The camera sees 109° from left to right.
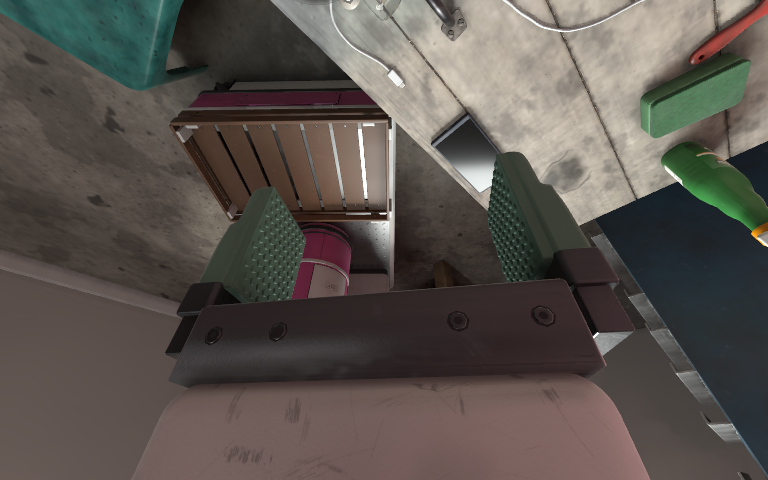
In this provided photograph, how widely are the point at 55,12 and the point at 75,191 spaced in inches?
39.65

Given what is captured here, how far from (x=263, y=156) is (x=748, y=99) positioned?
3.007ft

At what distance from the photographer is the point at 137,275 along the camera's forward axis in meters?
1.703

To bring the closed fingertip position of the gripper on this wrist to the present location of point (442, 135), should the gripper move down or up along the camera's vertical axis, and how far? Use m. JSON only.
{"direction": "up", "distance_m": 0.147}

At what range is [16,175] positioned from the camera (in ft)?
3.701

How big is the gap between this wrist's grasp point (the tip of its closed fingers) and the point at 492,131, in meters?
0.380

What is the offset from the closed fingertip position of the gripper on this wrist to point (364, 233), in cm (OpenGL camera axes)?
(-7.2, 0.6, -87.0)

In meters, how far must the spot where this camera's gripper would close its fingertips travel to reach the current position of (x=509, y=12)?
0.346

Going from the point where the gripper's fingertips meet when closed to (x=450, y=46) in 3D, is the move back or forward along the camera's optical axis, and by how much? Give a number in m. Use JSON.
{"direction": "forward", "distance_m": 0.217}

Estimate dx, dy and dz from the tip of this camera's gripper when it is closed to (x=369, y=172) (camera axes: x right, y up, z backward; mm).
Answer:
(-42, 174, -647)

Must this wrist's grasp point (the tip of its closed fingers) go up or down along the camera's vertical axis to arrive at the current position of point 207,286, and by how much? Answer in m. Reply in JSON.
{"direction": "down", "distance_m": 0.032}

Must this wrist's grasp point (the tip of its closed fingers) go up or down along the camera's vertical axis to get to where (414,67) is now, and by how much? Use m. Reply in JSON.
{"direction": "up", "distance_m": 0.213}

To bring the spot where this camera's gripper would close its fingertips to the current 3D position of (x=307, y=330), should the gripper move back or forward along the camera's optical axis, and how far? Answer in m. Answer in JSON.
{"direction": "back", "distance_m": 0.064}

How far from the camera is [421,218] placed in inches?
50.81

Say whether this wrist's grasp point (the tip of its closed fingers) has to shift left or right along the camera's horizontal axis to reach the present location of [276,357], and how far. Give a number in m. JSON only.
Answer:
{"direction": "left", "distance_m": 0.026}

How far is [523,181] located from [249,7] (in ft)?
3.061

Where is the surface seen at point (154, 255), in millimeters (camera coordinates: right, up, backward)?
(-1289, -87, -1541)

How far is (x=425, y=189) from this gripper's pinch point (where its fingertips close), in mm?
1061

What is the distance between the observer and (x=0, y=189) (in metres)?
1.186

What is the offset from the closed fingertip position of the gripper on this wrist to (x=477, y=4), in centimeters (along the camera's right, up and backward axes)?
(10.7, 25.4, -18.6)
